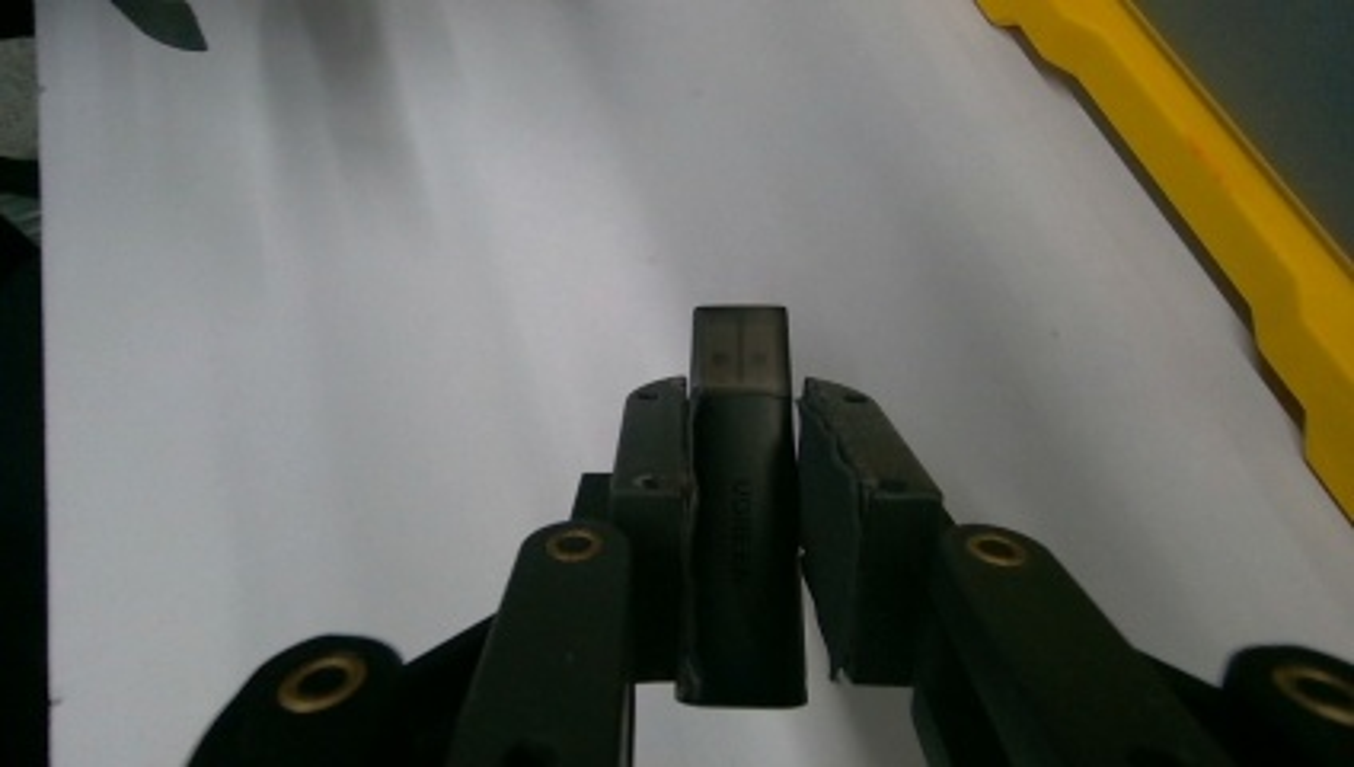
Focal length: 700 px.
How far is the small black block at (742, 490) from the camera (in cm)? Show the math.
True size ≈ 5.4 cm
Edge pixels: (742, 308), (742, 704)
Size in the image = 704 − 308 = 396 px
Depth = focal length × true size ÷ size in the image = 700 × 5.4 ÷ 396 = 9.5 cm
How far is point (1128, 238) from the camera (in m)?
0.181
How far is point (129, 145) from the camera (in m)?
0.227
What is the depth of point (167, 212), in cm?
21.6
